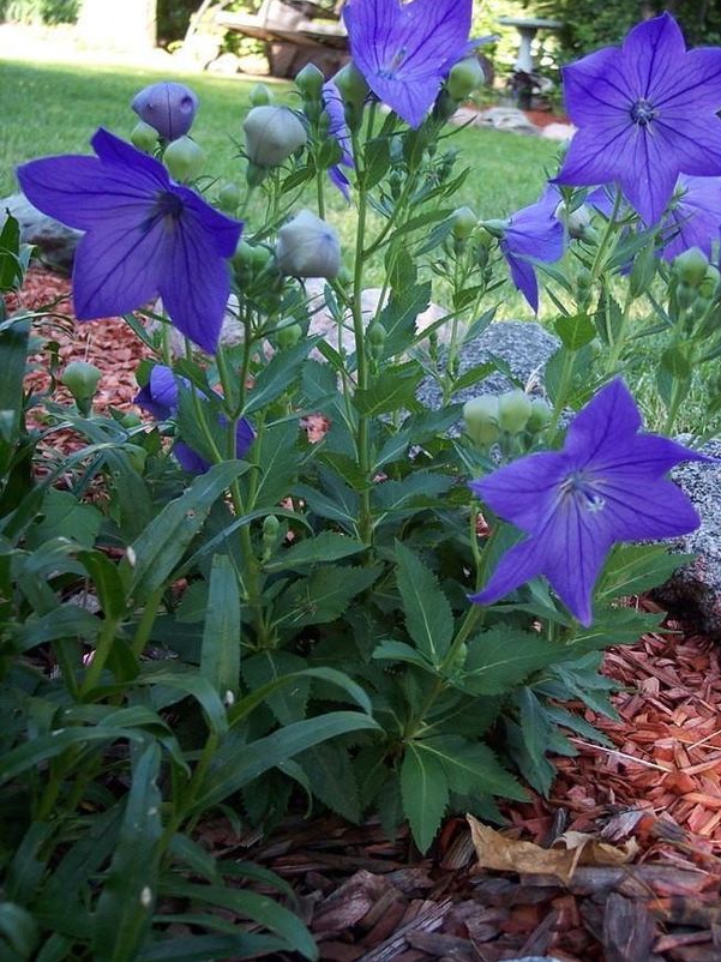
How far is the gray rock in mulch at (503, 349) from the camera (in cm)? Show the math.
Edge pixels: (418, 398), (558, 342)
Real size ≈ 12.1 cm
Apparent size = sqrt((558 - 418)^2 + (398 - 342)^2) = 151 px
Focal length ≈ 1070 px
Distance = focal length * real size / apparent size = 1070 * 12.1 / 151 = 85.7 cm
